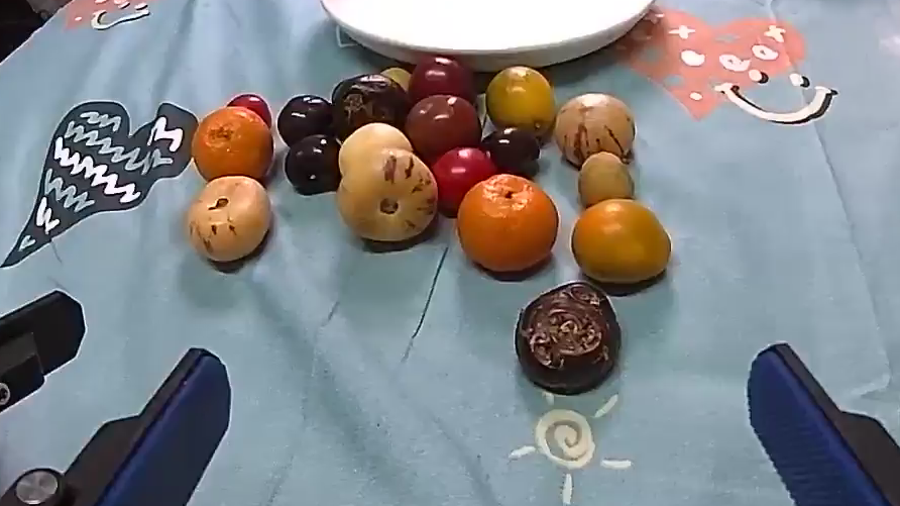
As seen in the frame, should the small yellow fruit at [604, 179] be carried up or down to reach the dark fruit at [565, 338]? Down
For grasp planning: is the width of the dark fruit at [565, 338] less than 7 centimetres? Yes
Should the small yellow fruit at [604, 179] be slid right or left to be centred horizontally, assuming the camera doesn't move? Left
